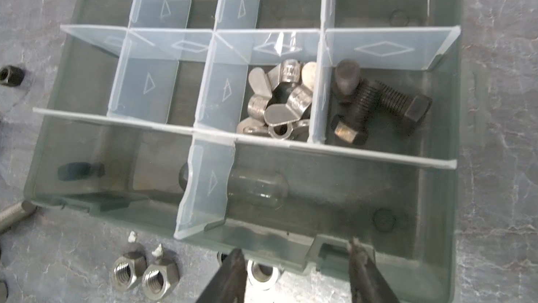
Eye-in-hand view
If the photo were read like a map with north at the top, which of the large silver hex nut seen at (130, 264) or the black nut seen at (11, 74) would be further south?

The large silver hex nut.

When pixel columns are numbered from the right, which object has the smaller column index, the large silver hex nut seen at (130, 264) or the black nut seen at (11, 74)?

The large silver hex nut.

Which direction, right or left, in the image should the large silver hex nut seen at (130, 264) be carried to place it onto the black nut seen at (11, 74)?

Left.

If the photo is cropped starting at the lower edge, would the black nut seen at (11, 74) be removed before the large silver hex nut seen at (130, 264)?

No.

